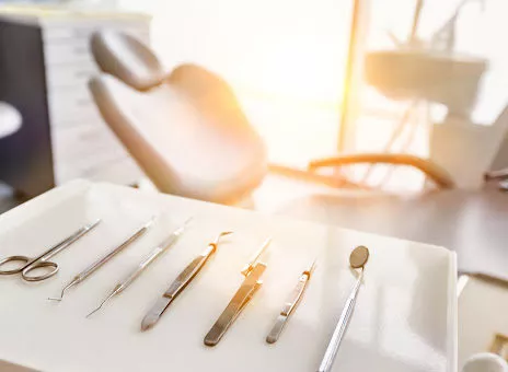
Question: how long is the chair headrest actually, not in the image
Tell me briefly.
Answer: Tip to tip, the chair headrest measures about 0.27 meters.

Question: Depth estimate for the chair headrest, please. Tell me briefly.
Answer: In this image, the depth of the chair headrest is roughly 2.62 meters.

